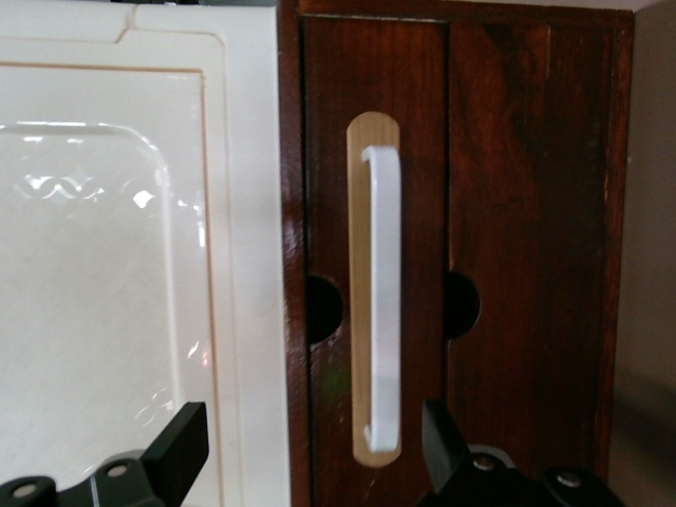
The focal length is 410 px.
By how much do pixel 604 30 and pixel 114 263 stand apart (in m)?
0.304

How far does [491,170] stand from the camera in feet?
0.767

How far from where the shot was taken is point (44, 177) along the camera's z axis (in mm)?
215

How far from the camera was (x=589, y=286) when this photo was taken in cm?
24.9

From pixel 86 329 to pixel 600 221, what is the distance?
30.5cm

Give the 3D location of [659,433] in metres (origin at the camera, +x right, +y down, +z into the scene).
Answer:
(0.174, 0.095, 0.223)

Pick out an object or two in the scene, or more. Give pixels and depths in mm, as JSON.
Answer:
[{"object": "white bar handle", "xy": [382, 301], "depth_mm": 207}, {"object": "pale wood strip", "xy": [359, 131], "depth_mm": 224}]

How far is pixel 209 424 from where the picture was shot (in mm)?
241

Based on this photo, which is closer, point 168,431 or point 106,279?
point 168,431

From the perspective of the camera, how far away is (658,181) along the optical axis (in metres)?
0.216

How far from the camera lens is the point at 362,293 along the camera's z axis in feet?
0.769

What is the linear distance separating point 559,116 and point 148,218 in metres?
0.239

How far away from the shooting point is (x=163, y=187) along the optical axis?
0.222m

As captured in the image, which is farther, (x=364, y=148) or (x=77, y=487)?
(x=364, y=148)

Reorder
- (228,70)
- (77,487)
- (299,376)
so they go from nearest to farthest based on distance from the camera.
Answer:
(77,487) < (228,70) < (299,376)

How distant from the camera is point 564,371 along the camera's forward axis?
0.255 m

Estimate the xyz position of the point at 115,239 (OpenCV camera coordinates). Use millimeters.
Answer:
(-124, -11, 224)

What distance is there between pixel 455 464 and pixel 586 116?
216 millimetres
